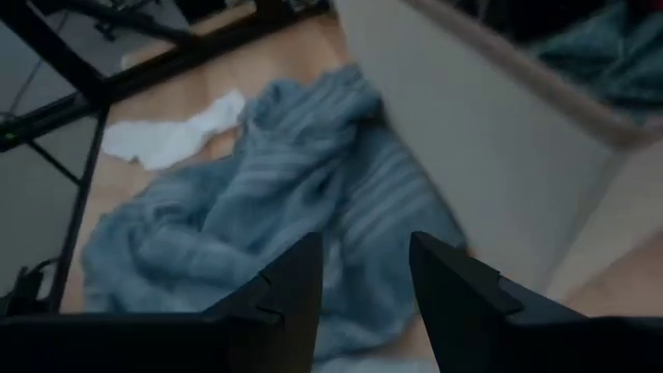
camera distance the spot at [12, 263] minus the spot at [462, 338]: 37.6 cm
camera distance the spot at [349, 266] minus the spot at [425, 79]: 5.9 cm
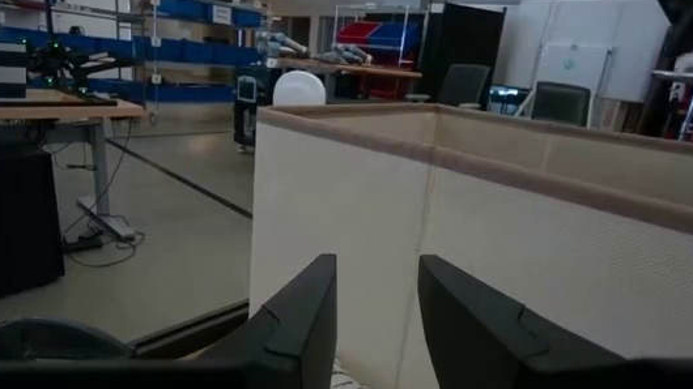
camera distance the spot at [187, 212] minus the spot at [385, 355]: 235.3 cm
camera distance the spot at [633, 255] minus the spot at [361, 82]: -402.3 cm
